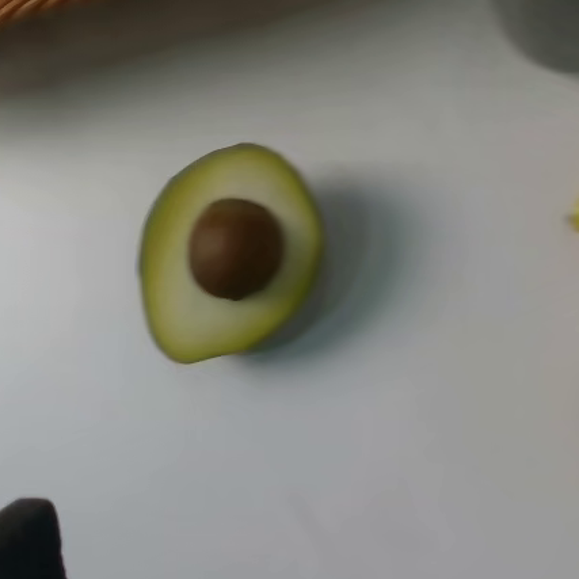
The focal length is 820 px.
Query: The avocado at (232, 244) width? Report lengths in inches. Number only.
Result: 3.0
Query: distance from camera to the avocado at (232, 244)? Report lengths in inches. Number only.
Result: 12.2
